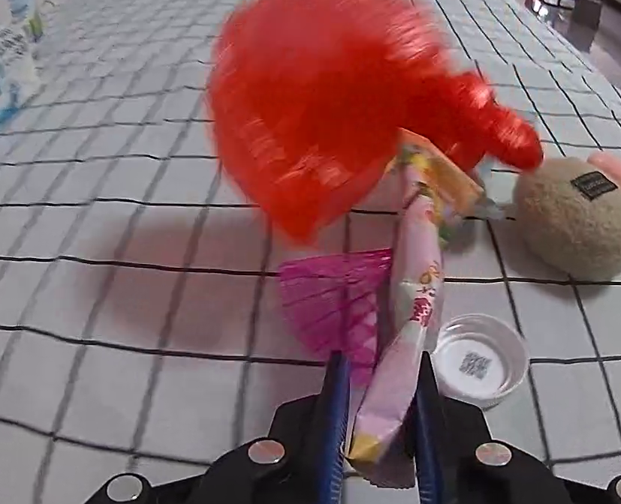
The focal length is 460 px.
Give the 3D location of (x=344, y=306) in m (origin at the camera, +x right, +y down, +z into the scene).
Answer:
(0.012, 0.020, 0.167)

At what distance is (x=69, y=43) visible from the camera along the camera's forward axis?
1.591 feet

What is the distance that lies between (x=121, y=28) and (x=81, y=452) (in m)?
0.522

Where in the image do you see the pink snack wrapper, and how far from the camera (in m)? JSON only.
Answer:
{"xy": [417, 288], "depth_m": 0.120}

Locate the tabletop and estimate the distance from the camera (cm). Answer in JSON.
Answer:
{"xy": [41, 348], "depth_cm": 18.6}

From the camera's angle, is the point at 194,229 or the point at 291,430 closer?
the point at 291,430

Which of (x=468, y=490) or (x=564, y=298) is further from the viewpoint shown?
(x=564, y=298)

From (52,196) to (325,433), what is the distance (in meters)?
0.254

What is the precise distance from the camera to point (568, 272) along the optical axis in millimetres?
201

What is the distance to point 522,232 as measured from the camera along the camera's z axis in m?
0.219

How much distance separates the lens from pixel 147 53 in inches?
16.77

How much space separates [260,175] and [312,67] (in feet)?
0.133

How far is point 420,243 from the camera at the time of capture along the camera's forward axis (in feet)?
0.428

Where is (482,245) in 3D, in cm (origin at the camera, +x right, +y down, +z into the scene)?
(8.9, -0.3, 22.7)

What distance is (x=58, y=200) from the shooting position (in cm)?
26.0

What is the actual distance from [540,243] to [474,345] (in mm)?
65

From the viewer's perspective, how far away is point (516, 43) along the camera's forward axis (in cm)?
46.3

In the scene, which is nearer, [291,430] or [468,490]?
[468,490]

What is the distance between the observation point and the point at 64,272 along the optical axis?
21.8cm
